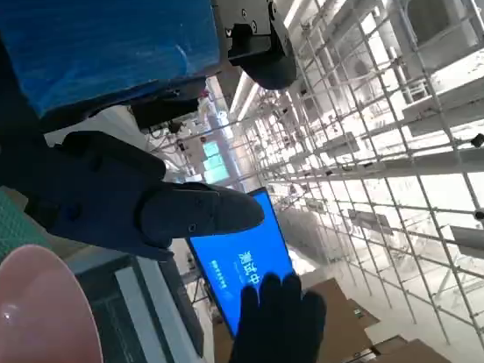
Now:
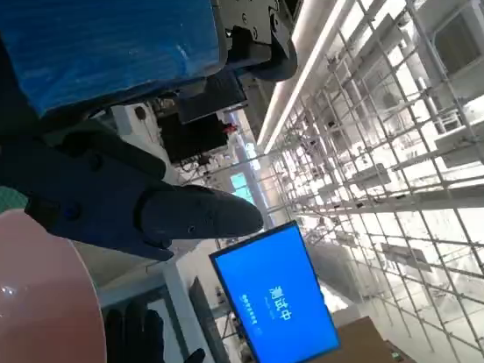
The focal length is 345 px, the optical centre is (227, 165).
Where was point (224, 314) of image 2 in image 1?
[194, 279]
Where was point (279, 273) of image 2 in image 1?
[250, 240]
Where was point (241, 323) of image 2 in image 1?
[211, 287]
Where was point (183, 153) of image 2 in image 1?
[152, 120]
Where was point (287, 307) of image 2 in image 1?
[256, 271]
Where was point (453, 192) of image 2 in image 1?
[417, 160]
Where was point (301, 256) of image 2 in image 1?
[270, 222]
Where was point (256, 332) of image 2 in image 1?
[225, 296]
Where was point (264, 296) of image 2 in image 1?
[233, 261]
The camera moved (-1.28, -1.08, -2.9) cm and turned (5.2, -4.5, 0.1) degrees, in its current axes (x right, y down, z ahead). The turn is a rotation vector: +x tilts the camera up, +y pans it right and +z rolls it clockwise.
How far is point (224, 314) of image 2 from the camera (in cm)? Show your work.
Same point in image 1: (194, 279)
Lens distortion: small
With the camera's turn undone = (194, 279) rotated by (-5.2, 4.5, -0.1) degrees = (221, 314)
Parallax in x = 221 - 224 = -3 px, too small to triangulate
Estimated depth: about 137.1 cm
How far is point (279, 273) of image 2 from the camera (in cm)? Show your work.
Same point in image 1: (250, 240)
Lens distortion: small
With the camera's turn undone = (250, 240) rotated by (-5.2, 4.5, -0.1) degrees = (279, 274)
Parallax in y = 274 - 273 = 1 px, too small to triangulate
Estimated depth: about 128.6 cm
